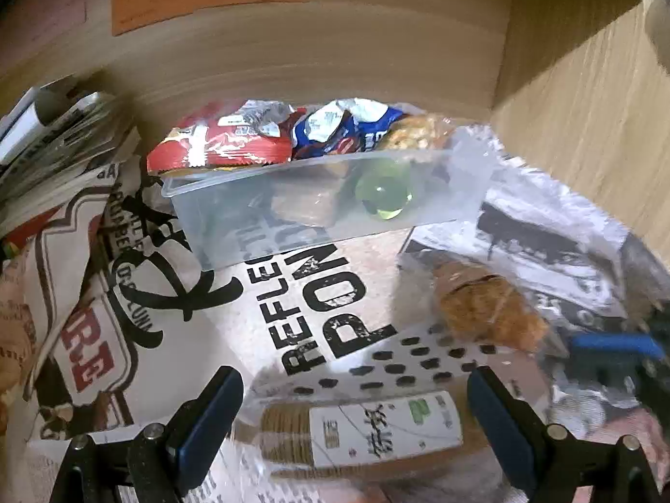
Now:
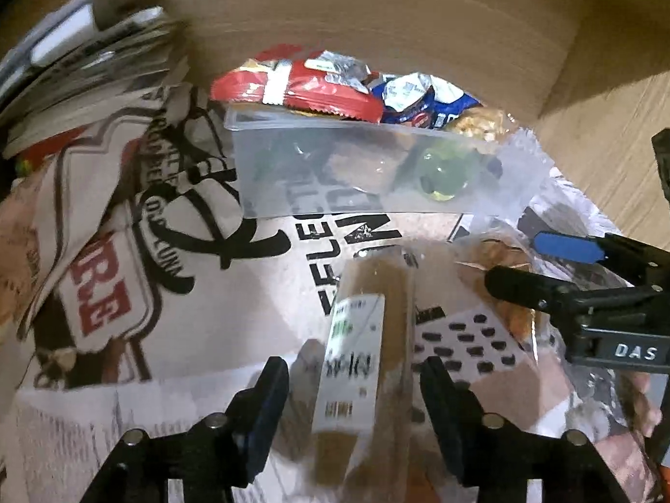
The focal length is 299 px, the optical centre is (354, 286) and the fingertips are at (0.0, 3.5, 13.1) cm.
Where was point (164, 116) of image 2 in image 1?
[120, 190]
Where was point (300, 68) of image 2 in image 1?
[214, 127]
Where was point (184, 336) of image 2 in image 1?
[157, 384]
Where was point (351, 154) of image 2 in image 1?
[289, 193]
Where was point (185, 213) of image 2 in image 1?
[151, 274]
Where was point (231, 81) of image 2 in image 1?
[160, 152]
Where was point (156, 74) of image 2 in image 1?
[105, 153]
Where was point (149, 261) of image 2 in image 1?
[125, 321]
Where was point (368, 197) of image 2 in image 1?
[316, 230]
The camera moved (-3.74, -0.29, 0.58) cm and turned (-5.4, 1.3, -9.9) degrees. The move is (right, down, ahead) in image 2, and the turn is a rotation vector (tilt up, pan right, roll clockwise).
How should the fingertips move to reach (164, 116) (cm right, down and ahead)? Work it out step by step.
In image 1: (120, 190)
Lens distortion: too large to triangulate
Depth by eye ~ 15.3 cm
Right of the camera ~ -13.4 cm
Down from the camera ~ -12.0 cm
Offset = (right, down, depth) - fingertips = (-13.4, -12.0, 15.3) - (0.0, 3.5, 13.1) = (-13.4, -15.5, 2.2) cm
Between the fingers? no
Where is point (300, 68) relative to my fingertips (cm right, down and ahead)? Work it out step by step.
In image 1: (214, 127)
Lens distortion: too large to triangulate
Depth by eye ~ 12.3 cm
Right of the camera ~ -2.8 cm
Down from the camera ~ -11.4 cm
Offset = (right, down, depth) - fingertips = (-2.8, -11.4, 12.3) - (0.0, 3.5, 13.1) = (-2.8, -14.9, -0.8) cm
Between the fingers? no
